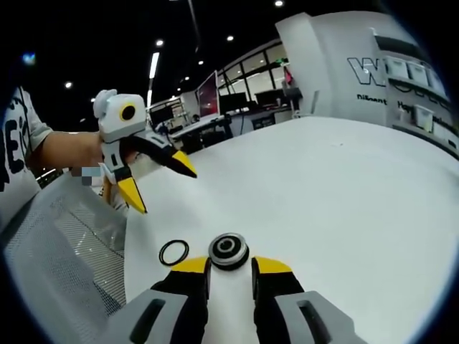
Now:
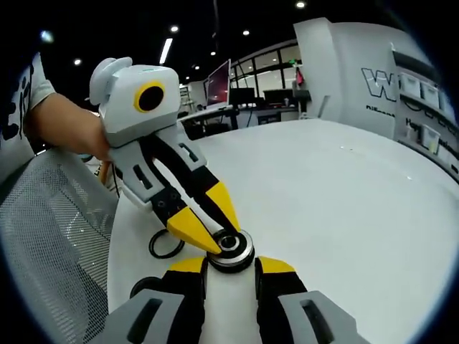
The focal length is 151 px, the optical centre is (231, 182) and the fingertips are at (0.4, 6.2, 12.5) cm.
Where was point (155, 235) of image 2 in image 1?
[164, 246]
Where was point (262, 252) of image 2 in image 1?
[258, 252]
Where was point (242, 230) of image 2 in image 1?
[237, 234]
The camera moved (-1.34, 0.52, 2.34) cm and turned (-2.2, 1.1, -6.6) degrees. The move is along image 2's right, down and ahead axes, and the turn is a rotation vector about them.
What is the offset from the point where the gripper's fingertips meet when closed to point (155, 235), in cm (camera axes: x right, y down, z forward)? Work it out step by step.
Same point in image 1: (164, 246)
Lens distortion: too large to triangulate
Estimated depth ~ 16.1 cm
Right of the camera ~ -9.2 cm
Down from the camera ~ 6.5 cm
Offset = (right, down, depth) - fingertips = (-9.2, 6.5, 16.1) - (0.4, 6.2, 12.5) = (-9.6, 0.3, 3.6) cm
Between the fingers? no
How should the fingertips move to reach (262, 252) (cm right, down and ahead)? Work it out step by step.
Same point in image 1: (258, 252)
Lens distortion: too large to triangulate
Estimated depth ~ 13.1 cm
Right of the camera ~ 3.0 cm
Down from the camera ~ 6.7 cm
Offset = (right, down, depth) - fingertips = (3.0, 6.7, 13.1) - (0.4, 6.2, 12.5) = (2.6, 0.5, 0.6) cm
Between the fingers? maybe
